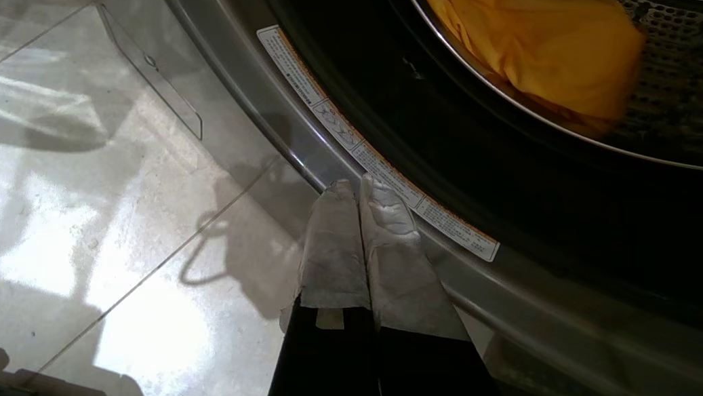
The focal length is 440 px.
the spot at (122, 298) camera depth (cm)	56.5
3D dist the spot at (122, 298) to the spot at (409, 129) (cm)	45.9
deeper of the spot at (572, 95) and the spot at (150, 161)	spot at (150, 161)
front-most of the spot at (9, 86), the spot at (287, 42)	spot at (287, 42)
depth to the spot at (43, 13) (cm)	56.9
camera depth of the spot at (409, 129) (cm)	33.0
